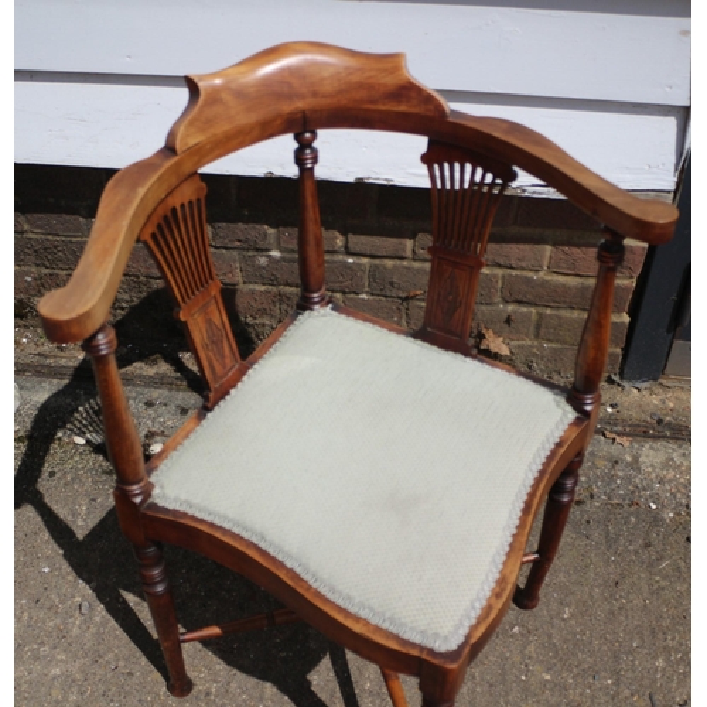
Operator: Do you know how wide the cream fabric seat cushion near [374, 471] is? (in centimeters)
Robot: Approx. 40 centimeters
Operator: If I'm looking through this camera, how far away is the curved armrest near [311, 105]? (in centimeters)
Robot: Approx. 145 centimeters
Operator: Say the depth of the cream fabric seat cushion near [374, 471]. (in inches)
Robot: Approx. 54 inches
